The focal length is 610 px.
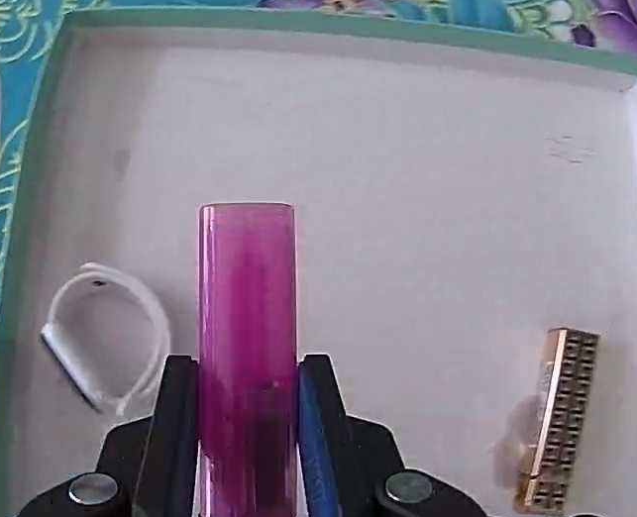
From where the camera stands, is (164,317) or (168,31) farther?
(168,31)

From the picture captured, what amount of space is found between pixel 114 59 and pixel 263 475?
219 mm

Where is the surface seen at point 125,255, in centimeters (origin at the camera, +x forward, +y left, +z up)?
(25.0, 8.2, 0.1)

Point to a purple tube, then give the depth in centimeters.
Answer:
(246, 331), 12.1 centimeters

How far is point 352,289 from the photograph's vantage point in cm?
25.5

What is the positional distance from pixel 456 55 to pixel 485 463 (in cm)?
18.4

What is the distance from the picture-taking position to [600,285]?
265mm

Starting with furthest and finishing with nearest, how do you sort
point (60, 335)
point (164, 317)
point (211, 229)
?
point (164, 317)
point (60, 335)
point (211, 229)

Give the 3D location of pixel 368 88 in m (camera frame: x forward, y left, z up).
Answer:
(0.273, -0.024, 0.078)

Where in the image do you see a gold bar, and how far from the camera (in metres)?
(558,420), 0.236 metres

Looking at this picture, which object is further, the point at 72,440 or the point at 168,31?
the point at 168,31

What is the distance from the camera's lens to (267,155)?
0.264m

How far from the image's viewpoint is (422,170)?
0.880 feet

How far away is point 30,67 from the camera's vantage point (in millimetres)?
267

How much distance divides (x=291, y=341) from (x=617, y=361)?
0.203 meters

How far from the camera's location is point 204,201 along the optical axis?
0.844ft

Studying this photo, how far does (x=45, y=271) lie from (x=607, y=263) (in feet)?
0.845

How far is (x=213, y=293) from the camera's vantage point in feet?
0.401

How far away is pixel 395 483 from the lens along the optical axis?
0.266ft

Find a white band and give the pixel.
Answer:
[110, 336]
